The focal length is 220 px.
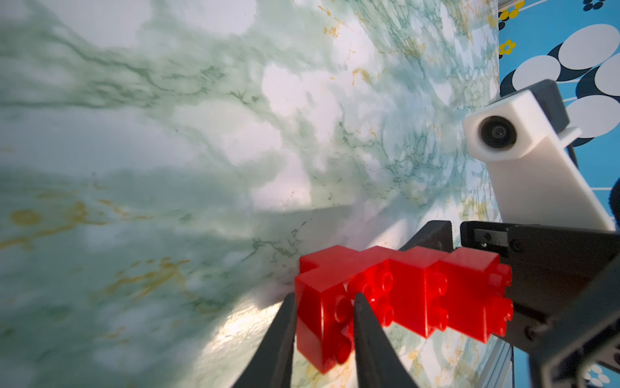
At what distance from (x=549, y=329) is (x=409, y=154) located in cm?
15.8

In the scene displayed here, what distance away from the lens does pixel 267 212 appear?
0.367 ft

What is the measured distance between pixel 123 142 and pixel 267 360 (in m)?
0.082

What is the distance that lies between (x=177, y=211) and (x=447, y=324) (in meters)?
0.133

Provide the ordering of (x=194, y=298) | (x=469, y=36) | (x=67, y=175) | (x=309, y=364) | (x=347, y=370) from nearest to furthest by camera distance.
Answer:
(x=67, y=175) < (x=194, y=298) < (x=309, y=364) < (x=347, y=370) < (x=469, y=36)

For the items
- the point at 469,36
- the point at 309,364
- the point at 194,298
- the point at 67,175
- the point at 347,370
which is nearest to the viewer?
the point at 67,175

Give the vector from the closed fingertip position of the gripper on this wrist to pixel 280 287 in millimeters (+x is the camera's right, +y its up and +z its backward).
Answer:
(-21, -2, -21)

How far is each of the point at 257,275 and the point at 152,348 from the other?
4.4cm

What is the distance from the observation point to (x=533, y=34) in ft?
1.642

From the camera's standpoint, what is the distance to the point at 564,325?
0.224 feet

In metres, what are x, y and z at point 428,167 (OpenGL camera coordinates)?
(0.117, 0.015, -0.237)

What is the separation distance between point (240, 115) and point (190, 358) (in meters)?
0.099

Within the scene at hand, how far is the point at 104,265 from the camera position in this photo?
0.239ft

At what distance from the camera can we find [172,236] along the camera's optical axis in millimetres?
85

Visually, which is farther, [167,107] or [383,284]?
[383,284]

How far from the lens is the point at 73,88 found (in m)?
0.069

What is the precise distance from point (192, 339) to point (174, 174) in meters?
0.064

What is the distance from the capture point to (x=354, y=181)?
0.156 metres

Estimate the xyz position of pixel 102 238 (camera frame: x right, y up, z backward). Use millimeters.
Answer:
(-73, -17, -73)

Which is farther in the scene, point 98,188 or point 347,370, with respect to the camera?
point 347,370

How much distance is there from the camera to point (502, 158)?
12.6 cm

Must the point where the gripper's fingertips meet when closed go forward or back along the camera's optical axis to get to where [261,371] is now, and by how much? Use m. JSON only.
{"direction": "back", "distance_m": 0.037}

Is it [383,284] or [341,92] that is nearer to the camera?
[383,284]

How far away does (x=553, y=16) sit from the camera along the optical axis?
1.559ft

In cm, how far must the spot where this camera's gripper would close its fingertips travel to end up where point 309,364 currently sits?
5.9

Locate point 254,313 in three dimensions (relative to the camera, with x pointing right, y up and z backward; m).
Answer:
(-0.032, -0.060, -0.107)

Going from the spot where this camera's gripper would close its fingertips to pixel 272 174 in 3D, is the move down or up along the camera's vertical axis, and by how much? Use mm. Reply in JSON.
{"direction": "up", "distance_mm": 55}
